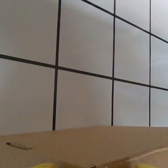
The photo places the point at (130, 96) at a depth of 336 mm.
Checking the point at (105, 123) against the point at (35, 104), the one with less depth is the point at (35, 104).
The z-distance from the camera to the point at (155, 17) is 405 mm.
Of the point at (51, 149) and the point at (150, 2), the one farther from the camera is the point at (150, 2).
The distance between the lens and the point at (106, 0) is 319 mm.
